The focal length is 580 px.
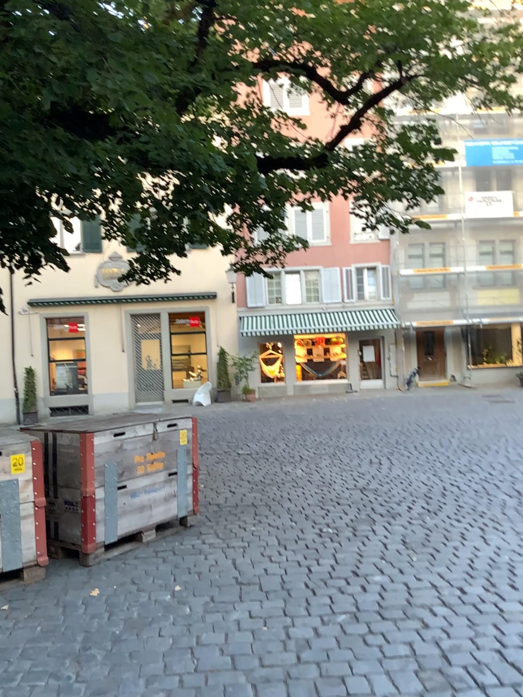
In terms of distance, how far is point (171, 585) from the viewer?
3.61 m

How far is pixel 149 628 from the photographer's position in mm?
3062

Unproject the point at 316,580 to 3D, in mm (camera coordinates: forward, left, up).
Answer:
(3615, -348, -1497)

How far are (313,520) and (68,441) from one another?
208 cm

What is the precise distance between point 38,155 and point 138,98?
940 mm

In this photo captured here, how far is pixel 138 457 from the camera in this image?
4590 mm

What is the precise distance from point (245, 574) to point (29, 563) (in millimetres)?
1420

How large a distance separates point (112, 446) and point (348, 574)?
1936mm

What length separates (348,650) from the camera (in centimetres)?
278

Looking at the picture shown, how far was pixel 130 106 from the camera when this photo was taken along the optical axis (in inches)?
142

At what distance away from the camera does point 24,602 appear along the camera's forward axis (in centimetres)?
346

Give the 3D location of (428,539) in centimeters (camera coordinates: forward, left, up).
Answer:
(425, -123, -146)

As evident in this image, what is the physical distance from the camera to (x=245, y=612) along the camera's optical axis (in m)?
3.21

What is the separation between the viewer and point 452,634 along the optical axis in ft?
9.50

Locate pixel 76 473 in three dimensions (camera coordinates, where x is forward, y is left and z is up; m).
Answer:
(4.21, 1.34, -0.97)

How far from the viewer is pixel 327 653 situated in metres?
2.77
